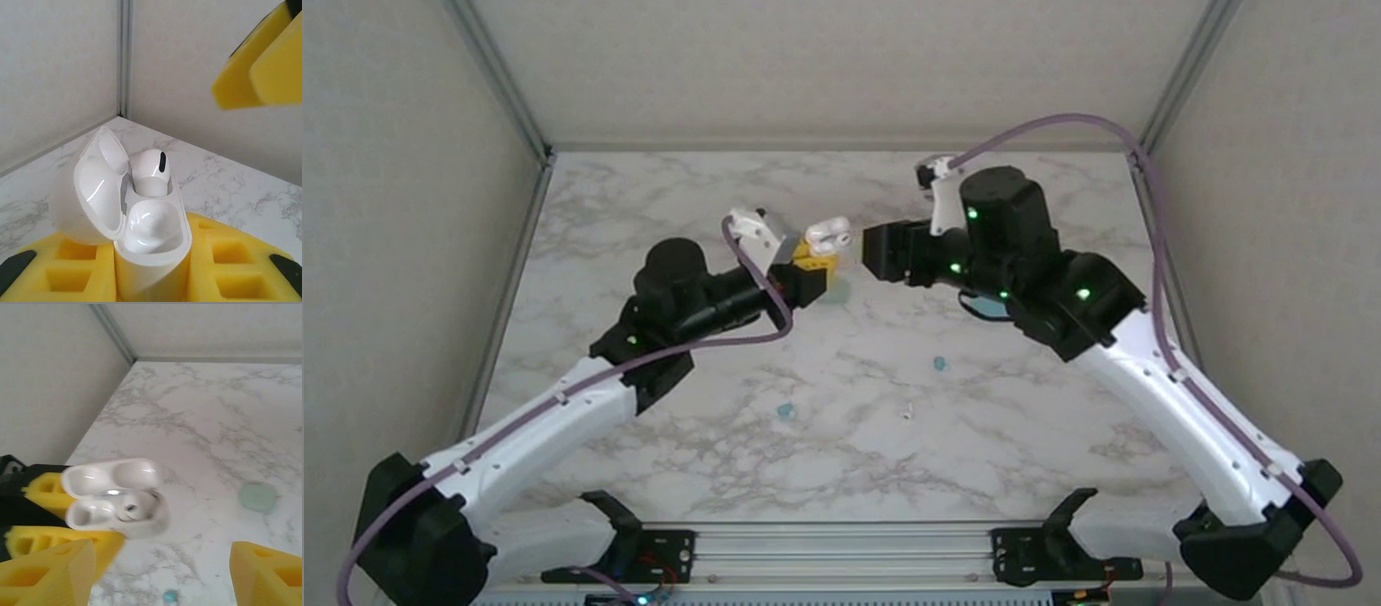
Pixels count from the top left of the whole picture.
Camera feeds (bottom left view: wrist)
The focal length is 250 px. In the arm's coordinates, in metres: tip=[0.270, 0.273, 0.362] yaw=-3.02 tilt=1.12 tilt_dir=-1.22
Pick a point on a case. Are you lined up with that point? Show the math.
Case: pixel (118, 499)
Going straight down, the gripper lands at: (266, 605)
Error right in the image ≈ -0.041 m
Error up in the image ≈ 0.037 m
Image right, in the arm's axes = (cos(yaw), sin(yaw)) = (cos(-3.02), sin(-3.02)) = (-0.993, -0.121)
Image up, in the arm's axes = (-sin(yaw), cos(yaw)) = (0.121, -0.993)
Move = error right × image right + error up × image up = -0.041 × (-0.993, -0.121) + 0.037 × (0.121, -0.993) = (0.045, -0.032) m
New position = tip + move = (0.270, 0.273) + (0.045, -0.032) = (0.315, 0.241) m
Length of the move = √(0.045² + (-0.032)²) = 0.055 m
Lined up (within 0.02 m)? 0.055 ≥ 0.02, so no
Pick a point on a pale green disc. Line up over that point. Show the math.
Pale green disc: pixel (257, 497)
Going straight down, the gripper lands at: (266, 605)
Error right in the image ≈ 0.021 m (as if seen from straight overhead; perspective puts the point's pixel left of the landing spot)
Error up in the image ≈ 0.165 m
Image right, in the arm's axes = (cos(yaw), sin(yaw)) = (cos(-3.02), sin(-3.02)) = (-0.993, -0.121)
Image up, in the arm's axes = (-sin(yaw), cos(yaw)) = (0.121, -0.993)
Move = error right × image right + error up × image up = 0.021 × (-0.993, -0.121) + 0.165 × (0.121, -0.993) = (-0.001, -0.166) m
New position = tip + move = (0.270, 0.273) + (-0.001, -0.166) = (0.269, 0.107) m
Length of the move = √((-0.001)² + (-0.166)²) = 0.166 m
Lined up before the move (within 0.02 m)? 0.166 ≥ 0.02, so no
